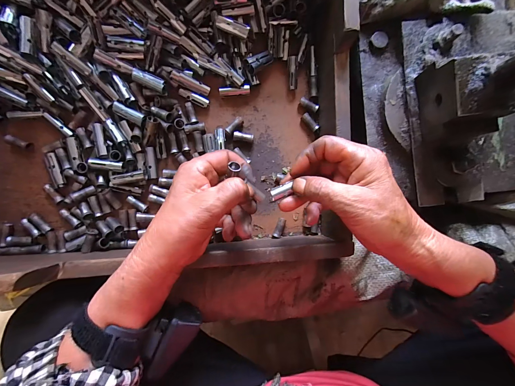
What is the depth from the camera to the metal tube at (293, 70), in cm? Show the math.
Edge pixels: (292, 55), (293, 90)
Physical size parallel to the image plane ~ 4.3 cm
Size in the image = sqrt((293 - 292)**2 + (90 - 55)**2) = 35 px
Focal length ~ 260 px
Depth = focal length * physical size / size in the image = 260 * 4.3 / 35 = 31.9 cm
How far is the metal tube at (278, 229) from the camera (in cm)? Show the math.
Edge pixels: (284, 218), (275, 238)
Physical size parallel to the image plane ~ 2.8 cm
Size in the image = sqrt((284 - 275)**2 + (238 - 218)**2) = 22 px
Depth = focal length * physical size / size in the image = 260 * 2.8 / 22 = 33.1 cm
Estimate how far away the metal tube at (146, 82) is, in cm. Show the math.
Edge pixels: (131, 72), (165, 87)
Physical size parallel to the image plane ~ 4.1 cm
Size in the image = sqrt((165 - 131)**2 + (87 - 72)**2) = 37 px
Depth = focal length * physical size / size in the image = 260 * 4.1 / 37 = 28.8 cm
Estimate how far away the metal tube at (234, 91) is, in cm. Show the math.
Edge pixels: (218, 93), (250, 88)
Physical size parallel to the image plane ~ 3.8 cm
Size in the image = sqrt((250 - 218)**2 + (93 - 88)**2) = 32 px
Depth = focal length * physical size / size in the image = 260 * 3.8 / 32 = 30.9 cm
